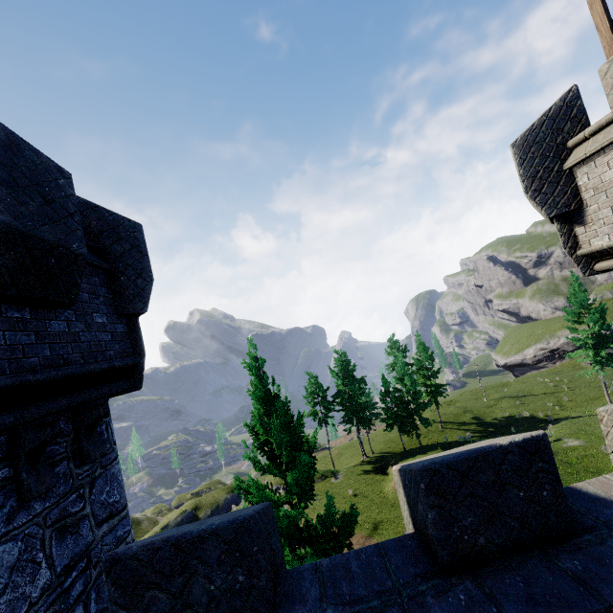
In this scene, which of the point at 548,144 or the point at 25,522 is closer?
the point at 25,522

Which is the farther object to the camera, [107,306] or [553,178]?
[553,178]

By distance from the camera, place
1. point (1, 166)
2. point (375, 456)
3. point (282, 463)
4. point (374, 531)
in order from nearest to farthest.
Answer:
1. point (1, 166)
2. point (282, 463)
3. point (374, 531)
4. point (375, 456)

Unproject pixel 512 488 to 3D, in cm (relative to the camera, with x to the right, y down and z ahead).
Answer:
(198, 175, 294)

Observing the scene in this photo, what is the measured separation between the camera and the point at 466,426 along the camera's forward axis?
40.8 m

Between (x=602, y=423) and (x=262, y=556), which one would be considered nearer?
(x=262, y=556)

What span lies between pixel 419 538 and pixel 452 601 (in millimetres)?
780

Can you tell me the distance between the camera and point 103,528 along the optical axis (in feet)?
15.0

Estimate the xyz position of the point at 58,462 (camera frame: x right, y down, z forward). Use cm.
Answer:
(-328, 206, 406)

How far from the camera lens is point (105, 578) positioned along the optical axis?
8.91 feet

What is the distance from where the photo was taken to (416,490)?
3133 mm

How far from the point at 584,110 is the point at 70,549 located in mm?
10875

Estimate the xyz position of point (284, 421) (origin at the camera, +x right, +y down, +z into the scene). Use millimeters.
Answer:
(-628, 3366, 8938)

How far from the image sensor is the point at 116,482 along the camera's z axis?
5.07 m

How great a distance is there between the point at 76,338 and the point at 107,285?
137 centimetres

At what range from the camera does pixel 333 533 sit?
8.28m

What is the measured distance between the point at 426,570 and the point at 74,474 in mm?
4579

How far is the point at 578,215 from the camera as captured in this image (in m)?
6.05

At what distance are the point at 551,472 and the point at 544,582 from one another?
897 mm

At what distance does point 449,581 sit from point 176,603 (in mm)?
2453

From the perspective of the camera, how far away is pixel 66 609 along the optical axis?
3.67 m

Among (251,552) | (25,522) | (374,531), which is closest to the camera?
(251,552)

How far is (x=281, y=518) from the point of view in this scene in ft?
24.6
